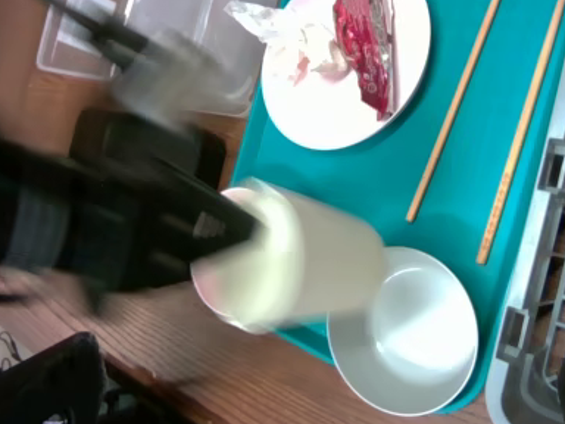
### 17 cm forward along the gripper axis — would that still leave it short of the bowl at [403, 346]? Reply YES or NO.
YES

### For the bowl at [403, 346], what's the left/right correction for the gripper? Roughly is fine.
Around 6 cm to the right.

### Say whether the small white plate at [320, 112] is left of the gripper. Reply YES or NO.
YES

### How far from the camera would you say the small white plate at [320, 112] is? Roughly is fine.
47 cm.

